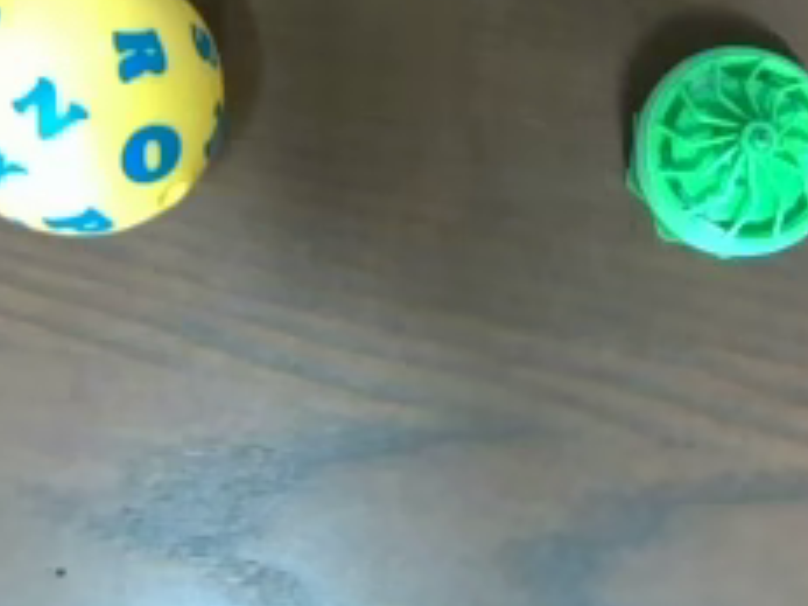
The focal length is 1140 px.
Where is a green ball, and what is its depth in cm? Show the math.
Position in the image: (739, 152)
Opposite edges: (738, 47), (738, 257)
Apparent size = 257 - 47 = 210 px
Physical size ~ 5.2 cm
Distance from the camera = focal length * physical size / apparent size = 1140 * 5.2 / 210 = 28.2 cm
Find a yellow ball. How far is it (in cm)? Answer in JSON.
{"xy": [75, 89], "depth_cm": 23.6}
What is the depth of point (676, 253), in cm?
29.9
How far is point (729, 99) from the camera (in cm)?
27.7
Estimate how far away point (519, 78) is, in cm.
30.4
